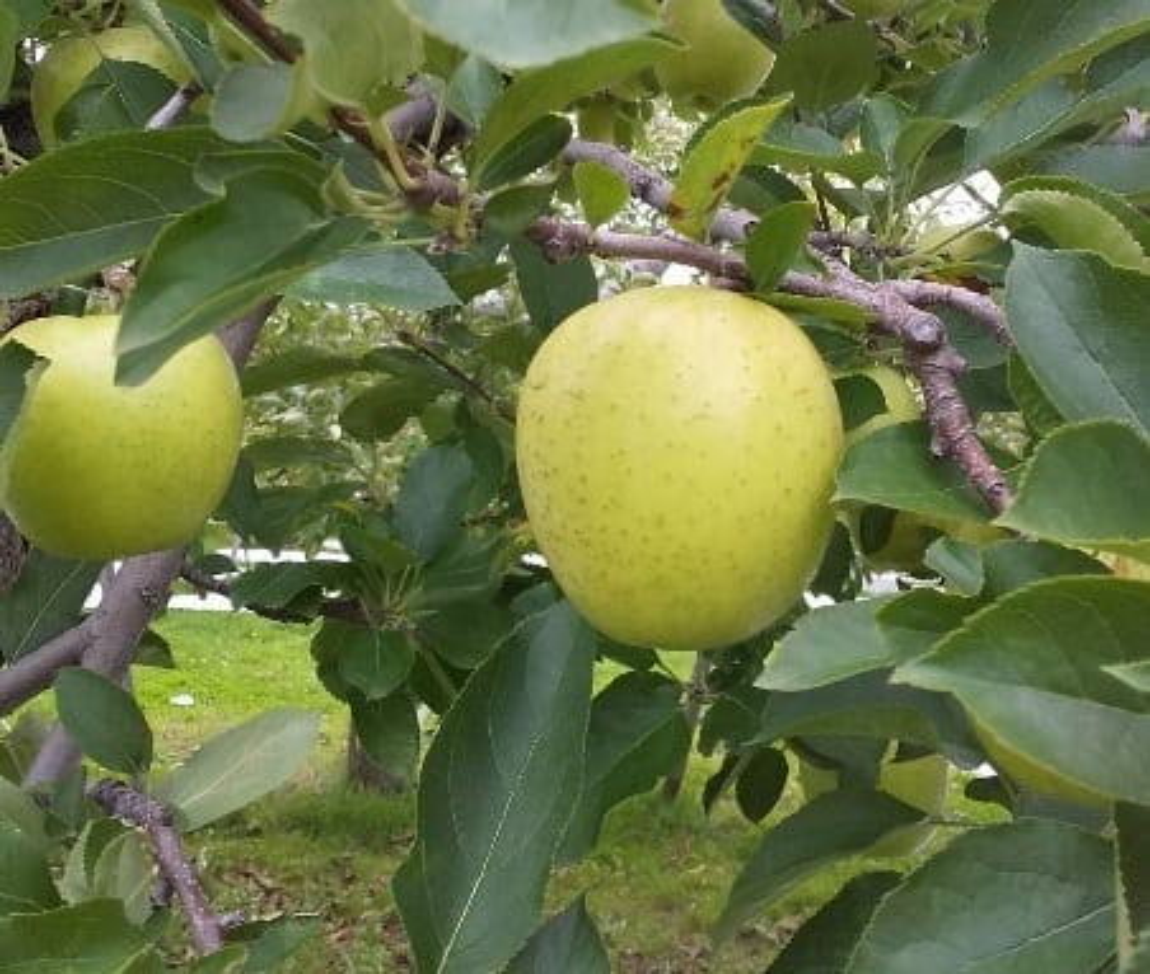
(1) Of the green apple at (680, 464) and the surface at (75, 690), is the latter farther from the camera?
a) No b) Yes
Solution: b
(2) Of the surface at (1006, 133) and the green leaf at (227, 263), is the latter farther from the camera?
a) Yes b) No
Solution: b
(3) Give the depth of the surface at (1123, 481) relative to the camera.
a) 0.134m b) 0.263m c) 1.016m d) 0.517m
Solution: d
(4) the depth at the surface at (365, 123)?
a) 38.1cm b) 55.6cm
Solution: b
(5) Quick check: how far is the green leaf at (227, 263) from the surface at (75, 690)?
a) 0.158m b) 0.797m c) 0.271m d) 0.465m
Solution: c
